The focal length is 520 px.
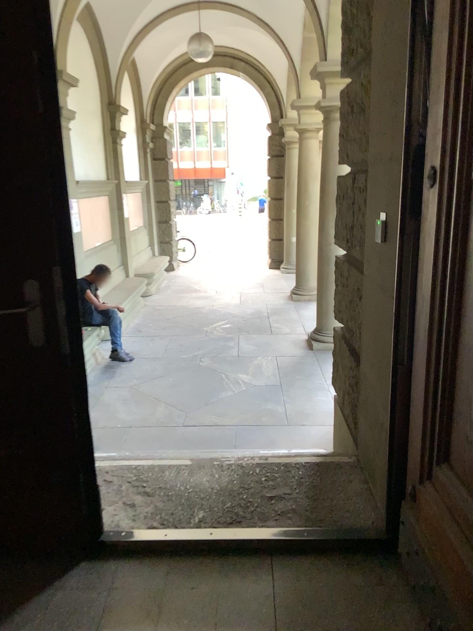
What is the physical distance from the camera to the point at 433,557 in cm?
160

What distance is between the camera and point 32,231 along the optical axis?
178 centimetres

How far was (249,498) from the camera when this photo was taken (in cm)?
239

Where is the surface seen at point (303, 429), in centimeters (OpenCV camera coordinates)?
(60, 106, 462)

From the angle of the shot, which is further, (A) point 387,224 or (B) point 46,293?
(A) point 387,224

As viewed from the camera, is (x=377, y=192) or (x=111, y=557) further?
(x=377, y=192)

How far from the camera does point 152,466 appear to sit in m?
2.70

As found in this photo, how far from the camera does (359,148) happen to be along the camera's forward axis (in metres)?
2.77

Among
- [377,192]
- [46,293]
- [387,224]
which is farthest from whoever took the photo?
[377,192]

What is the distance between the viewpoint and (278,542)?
83.0 inches

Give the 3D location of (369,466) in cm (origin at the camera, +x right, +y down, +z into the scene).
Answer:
(64, 75, 250)

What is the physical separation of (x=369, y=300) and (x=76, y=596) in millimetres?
1687

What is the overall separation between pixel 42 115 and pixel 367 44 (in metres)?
1.70

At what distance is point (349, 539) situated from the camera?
2109 mm

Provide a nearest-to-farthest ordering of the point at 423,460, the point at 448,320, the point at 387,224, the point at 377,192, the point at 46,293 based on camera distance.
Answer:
the point at 448,320 < the point at 423,460 < the point at 46,293 < the point at 387,224 < the point at 377,192

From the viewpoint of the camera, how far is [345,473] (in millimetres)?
2561

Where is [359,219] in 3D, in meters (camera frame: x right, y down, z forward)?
(0.66, -0.48, 2.80)

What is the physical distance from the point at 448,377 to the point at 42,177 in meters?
1.44

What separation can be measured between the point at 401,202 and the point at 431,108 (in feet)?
1.40

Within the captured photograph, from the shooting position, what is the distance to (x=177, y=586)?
193 cm

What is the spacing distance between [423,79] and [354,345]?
1683 mm

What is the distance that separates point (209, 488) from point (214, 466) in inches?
8.1
